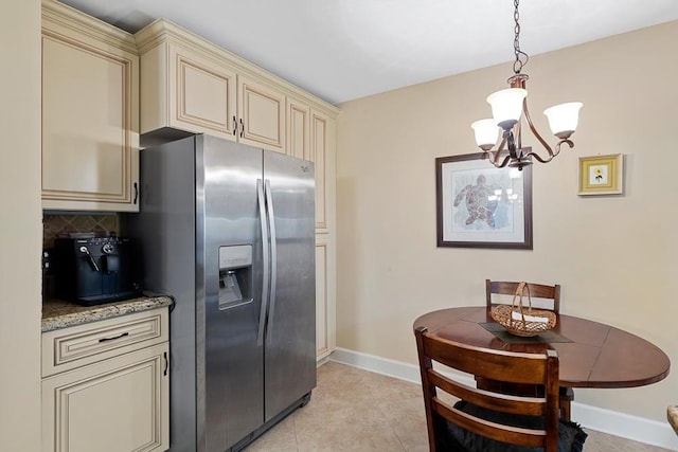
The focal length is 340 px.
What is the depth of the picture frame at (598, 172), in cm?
210.4
